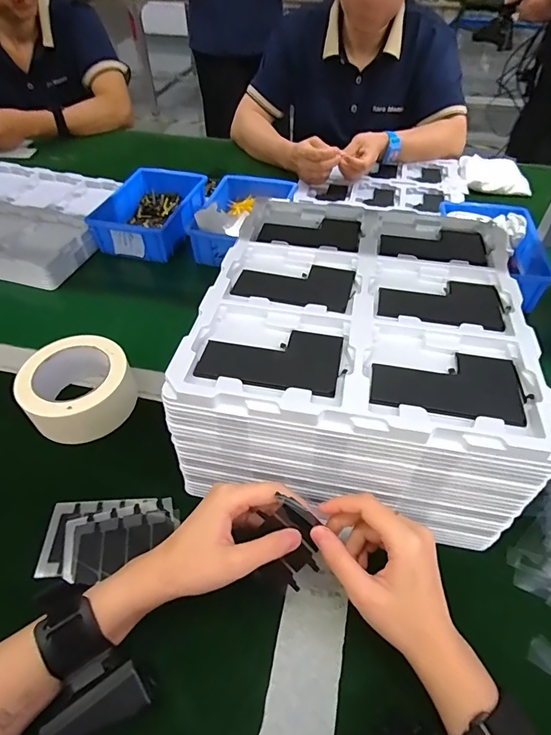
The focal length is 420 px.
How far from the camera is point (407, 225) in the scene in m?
0.477

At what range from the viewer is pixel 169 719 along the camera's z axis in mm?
298

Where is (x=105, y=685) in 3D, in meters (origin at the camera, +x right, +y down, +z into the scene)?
(-0.110, 0.205, 0.273)

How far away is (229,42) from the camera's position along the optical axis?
1.501 metres

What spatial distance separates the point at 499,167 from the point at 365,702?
0.934 meters

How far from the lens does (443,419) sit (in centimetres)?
28.8

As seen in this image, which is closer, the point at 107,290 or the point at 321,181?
the point at 107,290

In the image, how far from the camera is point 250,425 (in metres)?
0.307

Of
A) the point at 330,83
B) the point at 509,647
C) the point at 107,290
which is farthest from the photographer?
the point at 330,83

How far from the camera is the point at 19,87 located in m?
1.125

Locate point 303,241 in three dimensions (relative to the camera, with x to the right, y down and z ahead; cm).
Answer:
(3.1, -13.8, 46.1)

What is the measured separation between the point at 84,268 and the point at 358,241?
1.474 feet

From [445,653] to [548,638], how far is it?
125 millimetres

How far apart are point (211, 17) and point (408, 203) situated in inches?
46.48

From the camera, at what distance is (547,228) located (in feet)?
2.257

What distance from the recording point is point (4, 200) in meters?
0.743

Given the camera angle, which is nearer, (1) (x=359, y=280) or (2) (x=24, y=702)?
(2) (x=24, y=702)

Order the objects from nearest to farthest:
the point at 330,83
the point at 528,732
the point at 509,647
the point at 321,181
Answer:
the point at 528,732 → the point at 509,647 → the point at 321,181 → the point at 330,83

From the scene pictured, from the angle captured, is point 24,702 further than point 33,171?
No

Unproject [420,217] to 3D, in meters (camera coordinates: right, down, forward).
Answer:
(0.167, -0.172, 0.486)

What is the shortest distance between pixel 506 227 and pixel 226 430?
554 millimetres

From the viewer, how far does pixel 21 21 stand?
1004 millimetres

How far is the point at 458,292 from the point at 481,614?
274 millimetres
